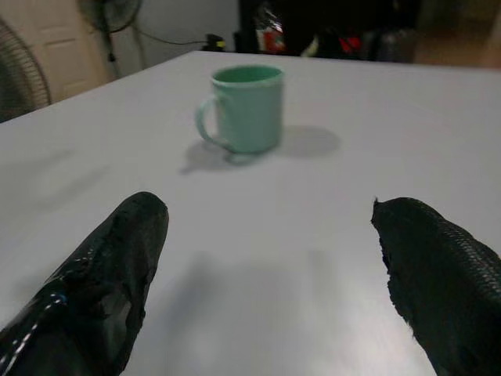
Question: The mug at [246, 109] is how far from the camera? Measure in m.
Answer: Looks like 0.308 m.

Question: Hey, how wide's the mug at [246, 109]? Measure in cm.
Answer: Something like 8.9 cm.

